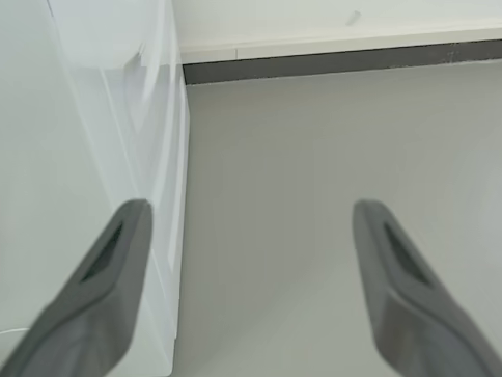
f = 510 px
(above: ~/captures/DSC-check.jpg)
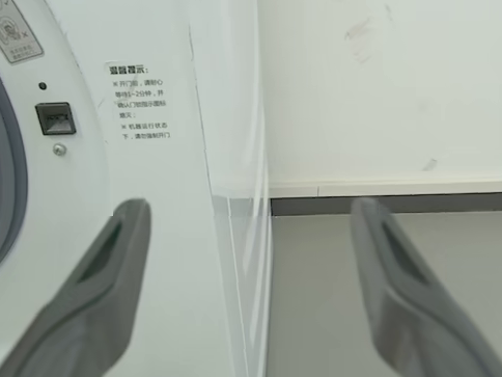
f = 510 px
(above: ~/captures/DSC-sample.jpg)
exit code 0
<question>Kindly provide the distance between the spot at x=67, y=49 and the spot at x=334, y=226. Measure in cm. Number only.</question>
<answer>80.0</answer>
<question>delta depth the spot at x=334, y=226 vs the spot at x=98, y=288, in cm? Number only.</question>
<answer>95.6</answer>
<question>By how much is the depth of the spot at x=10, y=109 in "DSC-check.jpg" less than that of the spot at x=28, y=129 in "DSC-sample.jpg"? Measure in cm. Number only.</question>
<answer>5.3</answer>
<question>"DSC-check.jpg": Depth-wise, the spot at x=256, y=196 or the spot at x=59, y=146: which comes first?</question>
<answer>spot at x=59, y=146</answer>
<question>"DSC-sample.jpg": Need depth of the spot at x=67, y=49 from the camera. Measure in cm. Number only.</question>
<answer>30.8</answer>
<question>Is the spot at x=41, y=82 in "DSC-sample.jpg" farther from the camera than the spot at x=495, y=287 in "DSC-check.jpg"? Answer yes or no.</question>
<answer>no</answer>
